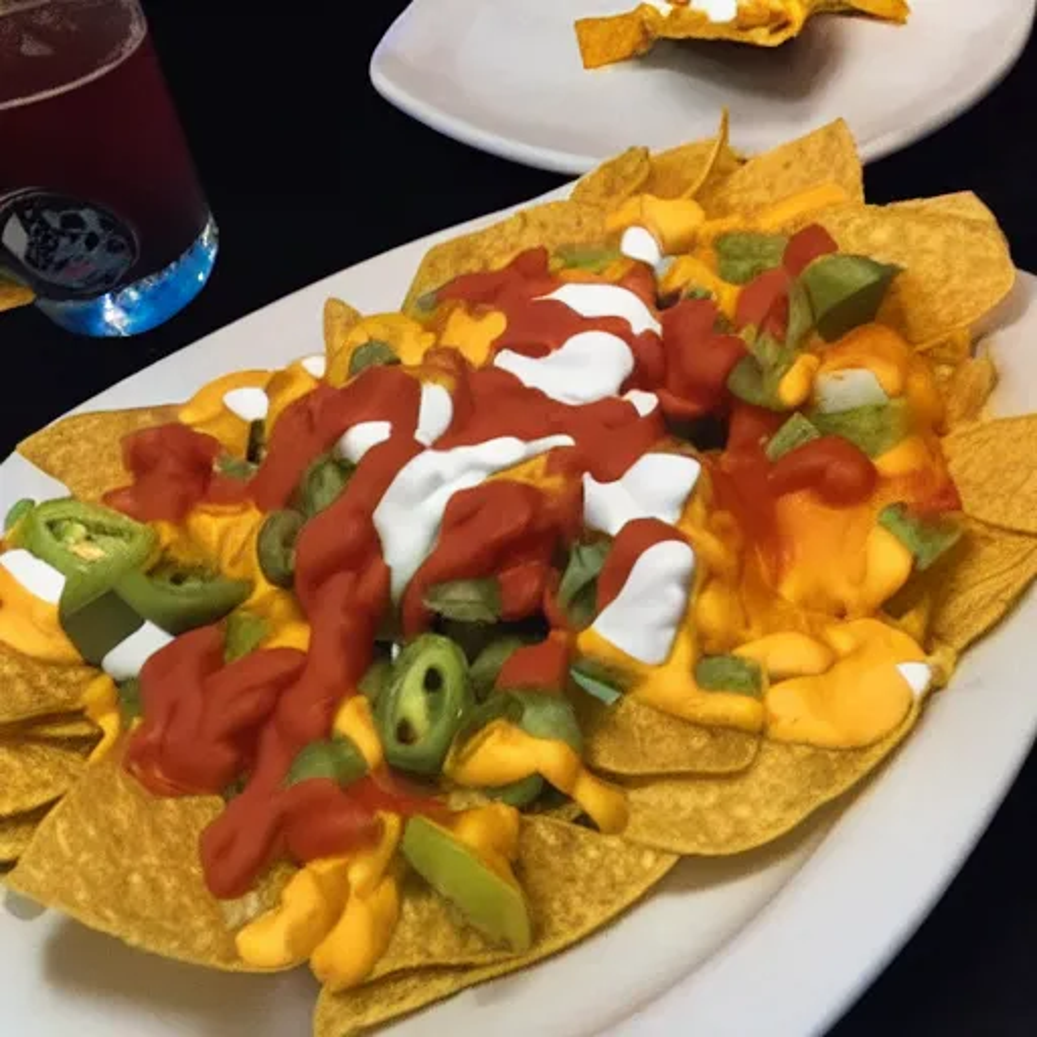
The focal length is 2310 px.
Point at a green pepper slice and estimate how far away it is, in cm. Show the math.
Location: (424, 703)
Opposite edges: (408, 770), (440, 636)
Apparent size = sqrt((440 - 408)**2 + (770 - 636)**2) = 138 px
Physical size ~ 2.9 cm
Depth = focal length * physical size / apparent size = 2310 * 2.9 / 138 = 48.5 cm
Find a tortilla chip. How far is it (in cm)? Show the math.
Location: (750, 796)
Opposite edges: (624, 835), (912, 726)
Apparent size = sqrt((912 - 624)**2 + (835 - 726)**2) = 308 px
Physical size ~ 6.5 cm
Depth = focal length * physical size / apparent size = 2310 * 6.5 / 308 = 48.8 cm
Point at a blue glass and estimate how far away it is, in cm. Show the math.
Location: (142, 294)
Opposite edges: (65, 329), (215, 260)
Apparent size = sqrt((215 - 65)**2 + (329 - 260)**2) = 165 px
Physical size ~ 5.3 cm
Depth = focal length * physical size / apparent size = 2310 * 5.3 / 165 = 74.2 cm
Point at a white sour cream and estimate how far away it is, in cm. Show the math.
Location: (434, 495)
Opposite edges: (381, 545), (568, 436)
Apparent size = sqrt((568 - 381)**2 + (545 - 436)**2) = 216 px
Physical size ~ 4.8 cm
Depth = focal length * physical size / apparent size = 2310 * 4.8 / 216 = 51.3 cm
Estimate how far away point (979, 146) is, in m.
0.706
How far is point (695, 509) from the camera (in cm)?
50.7
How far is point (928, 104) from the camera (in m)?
0.685
